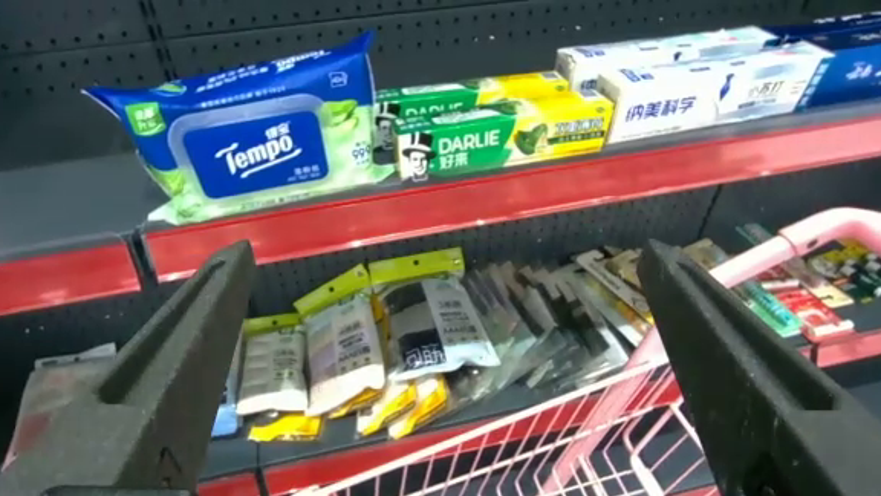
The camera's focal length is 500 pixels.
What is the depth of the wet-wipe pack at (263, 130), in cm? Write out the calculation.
Actual size ≈ 17.3 cm
Opposite edges: (140, 154), (372, 109)
Apparent size = √((372 − 140)² + (154 − 109)²) = 236 px
Depth = focal length × actual size ÷ apparent size = 500 × 17.3 ÷ 236 = 36.7 cm
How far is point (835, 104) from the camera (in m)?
0.52
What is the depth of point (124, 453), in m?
0.07
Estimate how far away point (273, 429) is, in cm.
73.8
